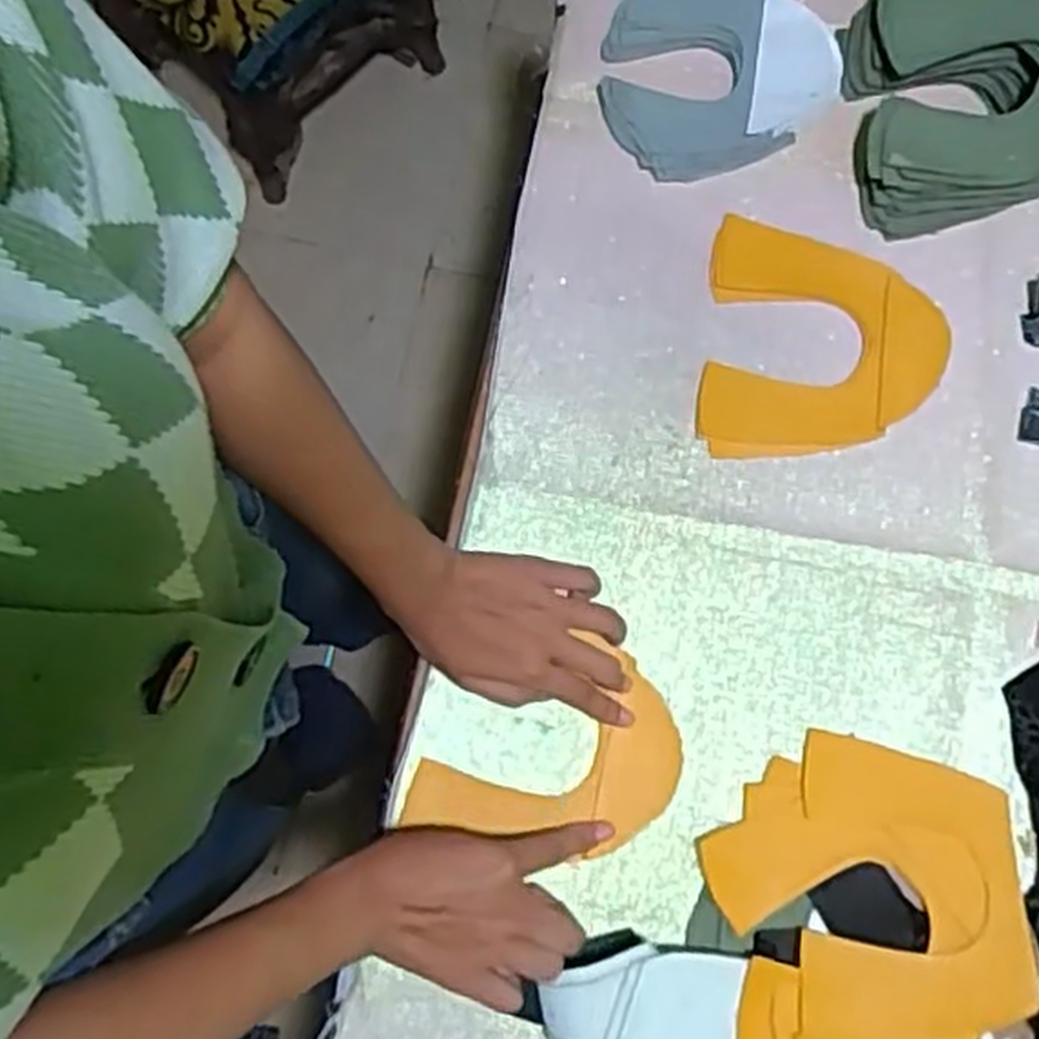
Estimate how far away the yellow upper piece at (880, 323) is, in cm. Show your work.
Opposite edges: (703, 367), (947, 365)
Actual size ≈ 16.0 cm
Size in pixels = sqrt((947 - 703)^2 + (367 - 365)^2) = 244 px
Focal length ≈ 1060 px
Distance = focal length * actual size / size in pixels = 1060 * 16.0 / 244 = 69.5 cm
